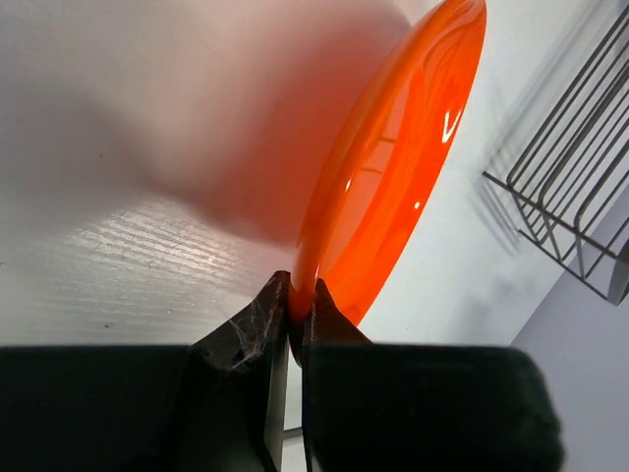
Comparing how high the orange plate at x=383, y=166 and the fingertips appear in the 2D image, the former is higher.
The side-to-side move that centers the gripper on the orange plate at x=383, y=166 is 39 mm right.
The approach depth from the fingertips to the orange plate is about 63 mm.
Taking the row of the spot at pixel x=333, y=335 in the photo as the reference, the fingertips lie above it.
